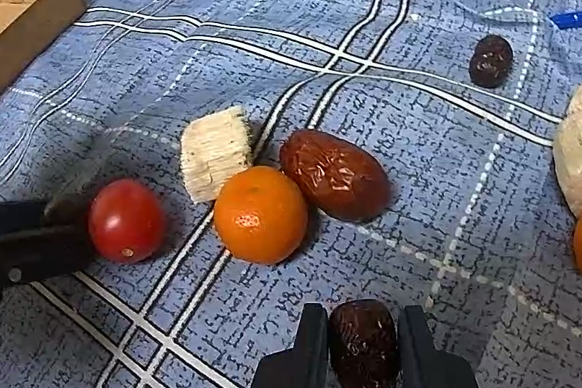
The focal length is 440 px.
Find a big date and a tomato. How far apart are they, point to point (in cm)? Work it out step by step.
Big date: pixel (336, 175), depth ≈ 14.5 cm
Tomato: pixel (127, 221), depth ≈ 13.8 cm
Difference in the image plane ≈ 7.4 cm
Depth difference = 14.5 - 13.8 = 0.7 cm
Straight-line distance = √(difference in the image plane² + depth difference²) = √(7.4² + 0.7²) = 7.4 cm
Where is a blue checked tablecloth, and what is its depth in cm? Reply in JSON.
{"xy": [539, 366], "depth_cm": 12.6}
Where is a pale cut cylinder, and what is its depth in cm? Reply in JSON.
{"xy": [217, 153], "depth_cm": 15.0}
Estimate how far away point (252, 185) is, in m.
0.140
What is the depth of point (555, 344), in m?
0.130
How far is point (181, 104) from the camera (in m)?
0.197
